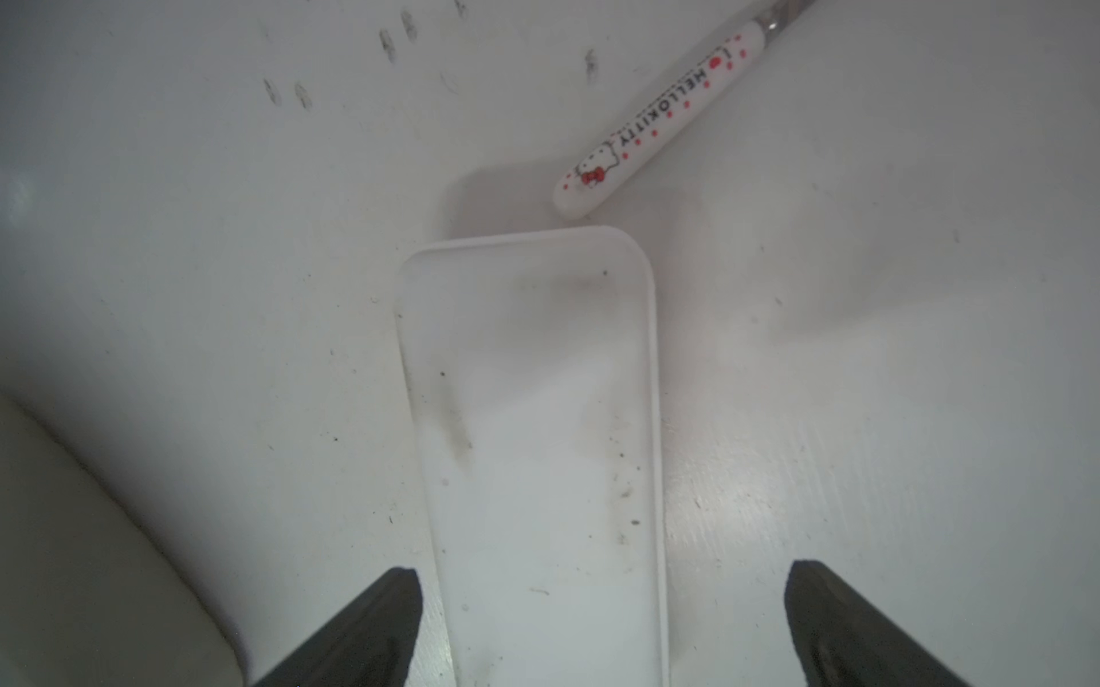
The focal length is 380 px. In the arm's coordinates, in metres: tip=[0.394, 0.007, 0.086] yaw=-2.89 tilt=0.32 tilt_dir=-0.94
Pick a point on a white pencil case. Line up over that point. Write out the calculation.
White pencil case: pixel (535, 415)
Going straight down, the gripper lands at: (594, 480)
Gap right in the picture ≈ -0.022 m
Gap up in the picture ≈ 0.022 m
Picture right, in the arm's axes = (cos(yaw), sin(yaw)) = (cos(-2.89), sin(-2.89)) = (-0.969, -0.249)
Picture up, in the arm's axes = (-sin(yaw), cos(yaw)) = (0.249, -0.969)
Move = gap right × picture right + gap up × picture up = -0.022 × (-0.969, -0.249) + 0.022 × (0.249, -0.969) = (0.027, -0.016) m
Target = tip + move = (0.394, 0.007) + (0.027, -0.016) = (0.421, -0.009) m
Distance to move = √(0.027² + (-0.016)²) = 0.031 m
Already lined up (within 0.02 m)? 0.031 ≥ 0.02, so no
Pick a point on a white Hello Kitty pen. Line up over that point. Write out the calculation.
White Hello Kitty pen: pixel (641, 130)
Going straight down, the gripper lands at: (594, 480)
Gap right in the picture ≈ 0.013 m
Gap up in the picture ≈ 0.115 m
Picture right, in the arm's axes = (cos(yaw), sin(yaw)) = (cos(-2.89), sin(-2.89)) = (-0.969, -0.249)
Picture up, in the arm's axes = (-sin(yaw), cos(yaw)) = (0.249, -0.969)
Move = gap right × picture right + gap up × picture up = 0.013 × (-0.969, -0.249) + 0.115 × (0.249, -0.969) = (0.016, -0.115) m
Target = tip + move = (0.394, 0.007) + (0.016, -0.115) = (0.410, -0.108) m
Distance to move = √(0.016² + (-0.115)²) = 0.116 m
Already lined up (within 0.02 m)? 0.116 ≥ 0.02, so no
